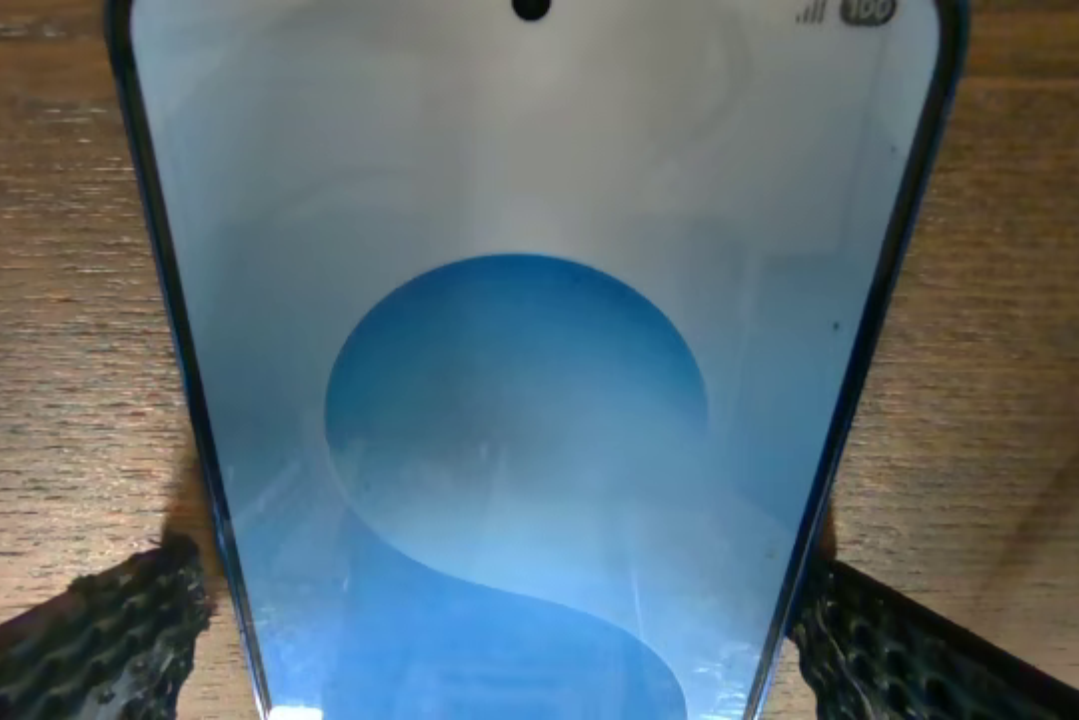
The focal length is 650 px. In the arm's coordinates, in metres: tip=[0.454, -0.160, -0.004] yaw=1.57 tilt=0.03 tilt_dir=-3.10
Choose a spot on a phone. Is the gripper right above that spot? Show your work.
Phone: at (532, 217)
Going straight down, the gripper lands at: (502, 591)
Gap right in the picture ≈ 0.003 m
Gap up in the picture ≈ 0.056 m
Picture right, in the arm's axes = (cos(yaw), sin(yaw)) = (cos(1.57), sin(1.57)) = (0.001, 1.000)
Picture up, in the arm's axes = (-sin(yaw), cos(yaw)) = (-1.000, 0.001)
Move = gap right * picture right + gap up * picture up = 0.003 * (0.001, 1.000) + 0.056 * (-1.000, 0.001) = (-0.056, 0.003) m
Goal = tip + move = (0.454, -0.160) + (-0.056, 0.003) = (0.398, -0.157) m
Distance to move = sqrt((-0.056)^2 + 0.003^2) = 0.056 m
Lined up (within 0.02 m)? 0.056 >= 0.02, so no
